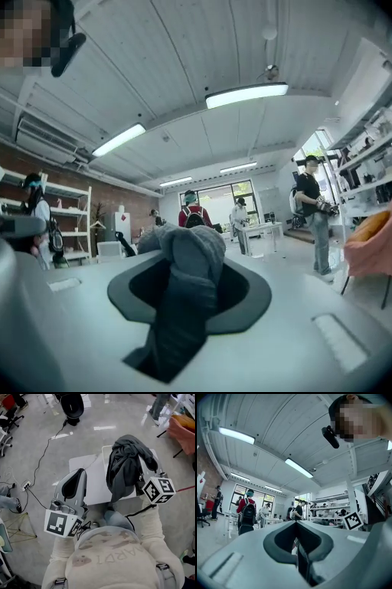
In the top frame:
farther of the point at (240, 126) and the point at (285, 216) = The point at (285, 216)
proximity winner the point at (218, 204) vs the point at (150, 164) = The point at (150, 164)
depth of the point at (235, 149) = 3.04 m
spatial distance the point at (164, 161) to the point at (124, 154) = 1.12 m
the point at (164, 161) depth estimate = 3.20 m
